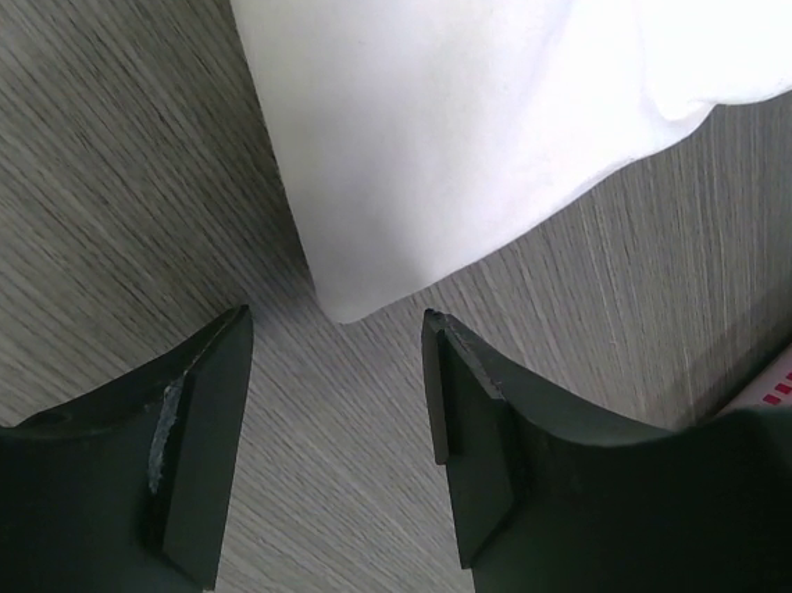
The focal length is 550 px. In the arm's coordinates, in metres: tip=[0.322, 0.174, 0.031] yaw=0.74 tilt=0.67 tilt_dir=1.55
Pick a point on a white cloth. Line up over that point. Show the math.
White cloth: at (456, 78)
Spot straight below the gripper: (334, 319)
Offset right in the picture ≈ 0.030 m
Offset up in the picture ≈ 0.064 m
Picture right, in the arm's axes = (cos(yaw), sin(yaw)) = (cos(0.74), sin(0.74)) = (0.738, 0.674)
Picture up, in the arm's axes = (-sin(yaw), cos(yaw)) = (-0.674, 0.738)
Move = offset right × picture right + offset up × picture up = 0.030 × (0.738, 0.674) + 0.064 × (-0.674, 0.738) = (-0.021, 0.067) m
Target = tip + move = (0.322, 0.174) + (-0.021, 0.067) = (0.301, 0.241) m
Distance to move = √((-0.021)² + 0.067²) = 0.070 m
Lined up before moving (within 0.02 m)? 0.070 ≥ 0.02, so no
